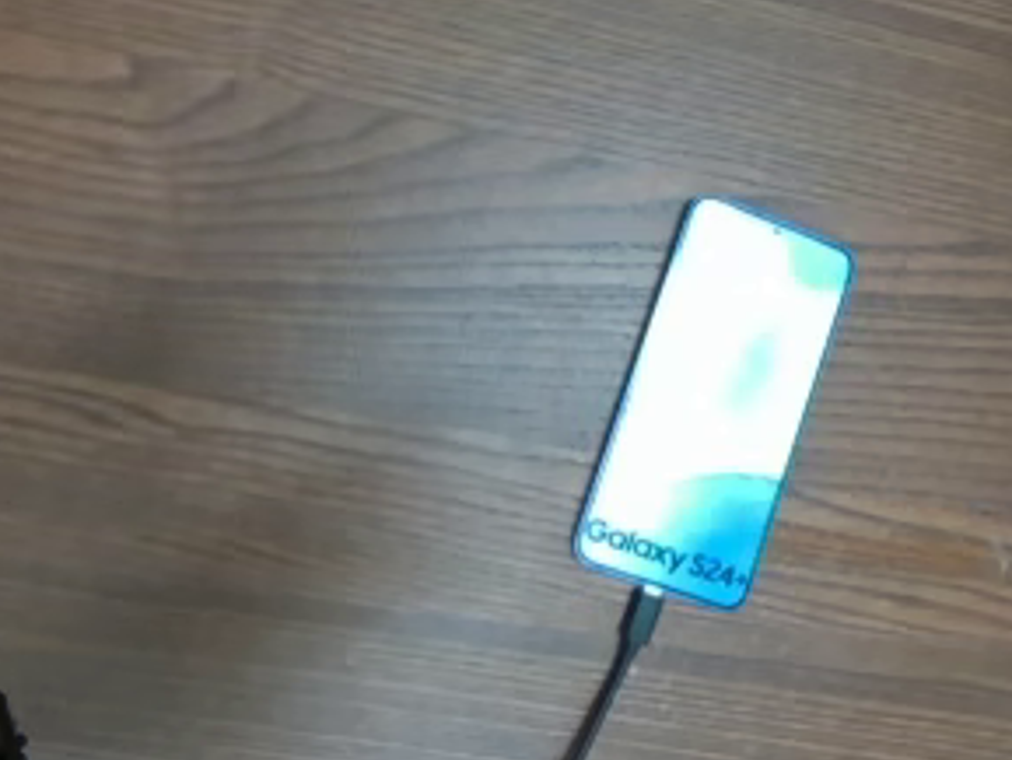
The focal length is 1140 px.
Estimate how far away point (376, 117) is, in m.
0.450
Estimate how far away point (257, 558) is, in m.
0.434
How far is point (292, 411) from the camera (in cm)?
43.9
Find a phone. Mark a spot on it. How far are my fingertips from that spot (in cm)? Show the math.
Where the fingertips would meet: at (561, 752), depth ≈ 9.5 cm
Phone: at (716, 404), depth ≈ 46.4 cm
Forward = object depth - fingertip depth = 46.4 - 9.5 = 36.9 cm
Right of the fingertips ≈ 5.9 cm
Down from the fingertips ≈ -1.1 cm
Total distance = sqrt(forward^2 + right^2 + down^2) = sqrt(36.9^2 + 5.9^2 + (-1.1)^2) = 37.4 cm
